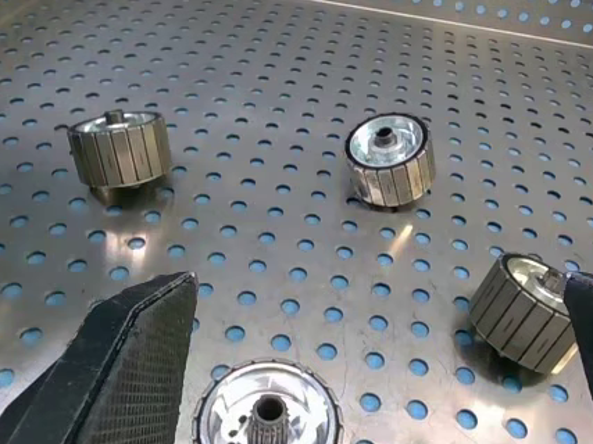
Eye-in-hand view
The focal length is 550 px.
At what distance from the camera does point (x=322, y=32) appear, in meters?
It's 0.345 m away.
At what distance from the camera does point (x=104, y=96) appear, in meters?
It's 0.273 m away.
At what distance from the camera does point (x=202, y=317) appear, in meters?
It's 0.182 m away.
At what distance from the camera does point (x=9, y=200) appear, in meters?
It's 0.215 m away.
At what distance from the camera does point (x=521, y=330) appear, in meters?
It's 0.166 m away.
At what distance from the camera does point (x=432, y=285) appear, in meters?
It's 0.199 m away.
